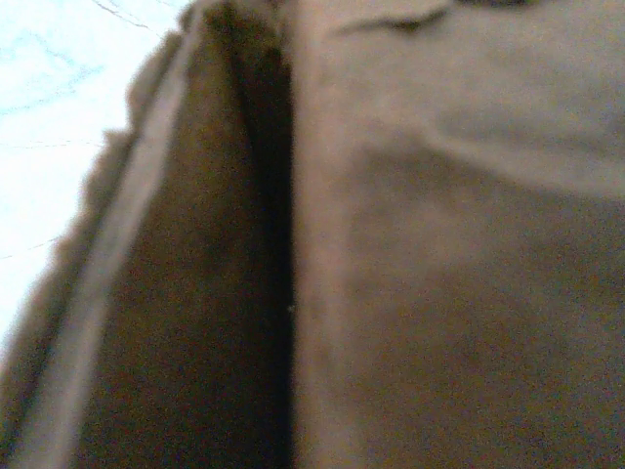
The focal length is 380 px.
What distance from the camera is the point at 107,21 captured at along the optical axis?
178 mm

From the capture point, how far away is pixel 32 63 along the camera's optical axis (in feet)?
0.560

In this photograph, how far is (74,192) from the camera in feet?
0.607

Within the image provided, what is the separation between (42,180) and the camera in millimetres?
180

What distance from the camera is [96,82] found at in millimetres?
180

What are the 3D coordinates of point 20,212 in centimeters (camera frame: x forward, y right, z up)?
(17.9, -13.5, 1.1)

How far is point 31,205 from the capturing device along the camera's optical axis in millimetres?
180

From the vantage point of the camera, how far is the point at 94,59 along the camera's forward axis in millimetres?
178

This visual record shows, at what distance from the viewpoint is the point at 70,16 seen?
6.79 inches

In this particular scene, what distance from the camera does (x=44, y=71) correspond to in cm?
17.3
